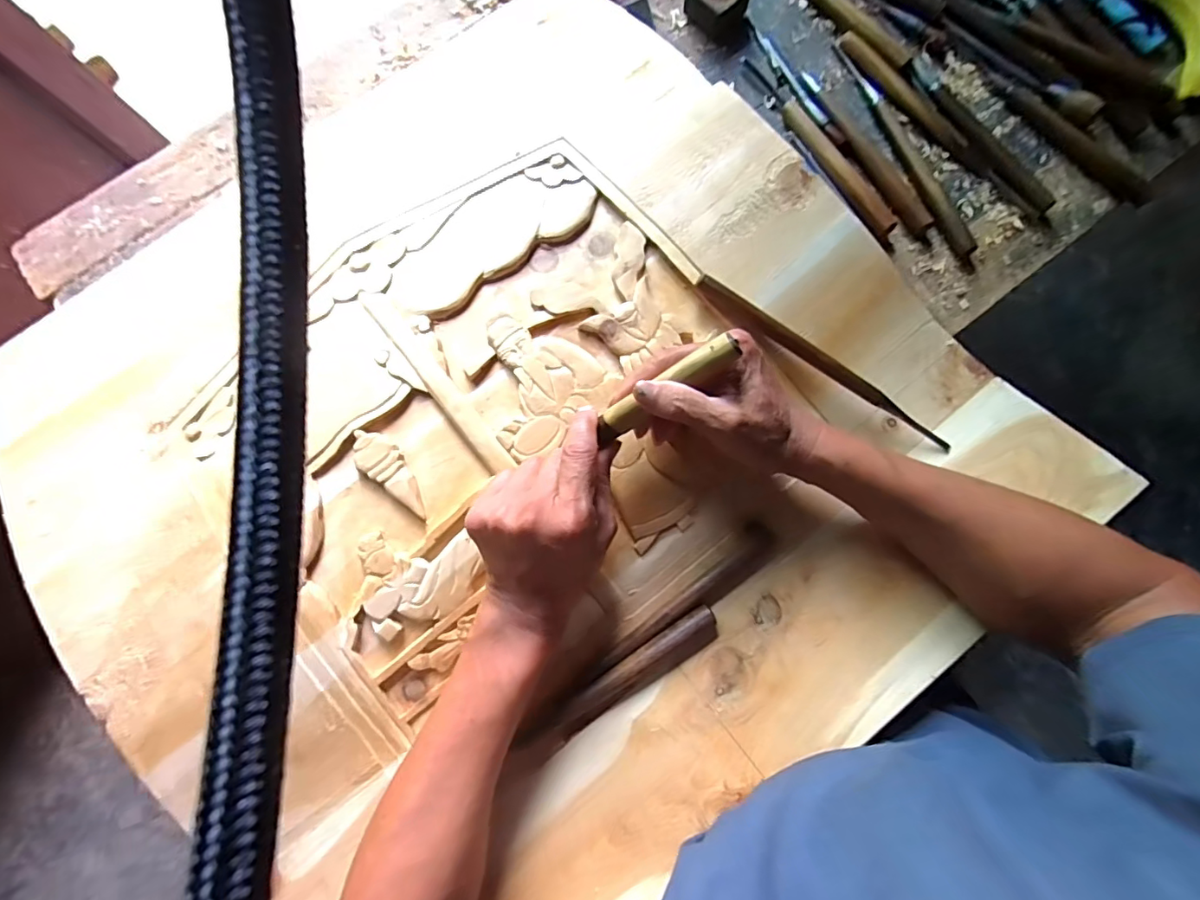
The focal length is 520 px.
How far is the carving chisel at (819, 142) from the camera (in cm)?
48.6
